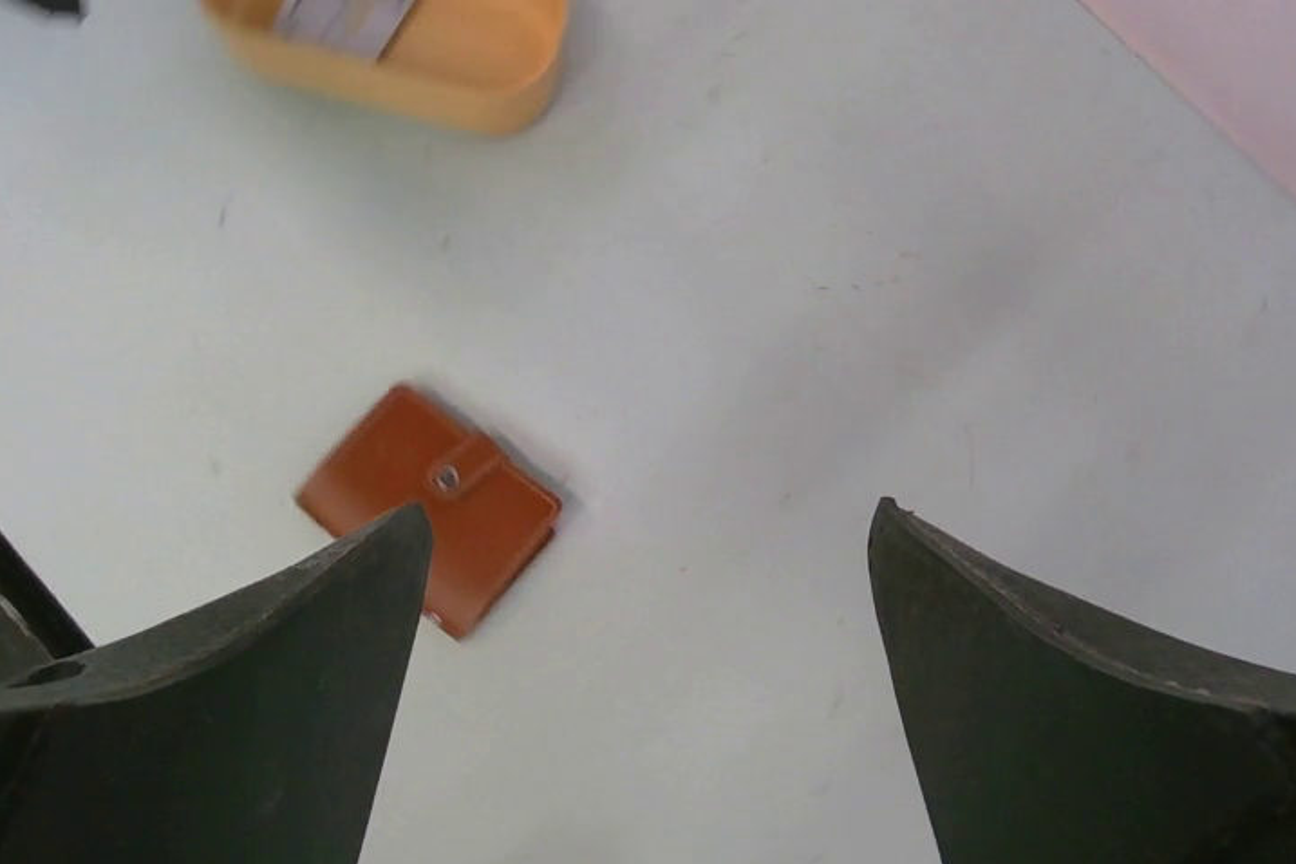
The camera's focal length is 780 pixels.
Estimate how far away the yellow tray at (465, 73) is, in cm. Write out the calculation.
Physical size ≈ 16.6 cm
Edge pixels: (250, 67), (557, 67)
Size in the image = 557 - 250 = 307 px
Distance from the camera = focal length · physical size / size in the image = 780 · 16.6 / 307 = 42.2 cm
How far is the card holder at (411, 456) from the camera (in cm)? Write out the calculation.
Physical size ≈ 10.4 cm
Edge pixels: (350, 434), (517, 575)
Size in the image = √((517 - 350)² + (575 - 434)²) = 219 px
Distance from the camera = focal length · physical size / size in the image = 780 · 10.4 / 219 = 37.0 cm
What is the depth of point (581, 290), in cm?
42.5
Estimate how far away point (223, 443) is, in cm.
37.8
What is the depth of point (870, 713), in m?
0.390
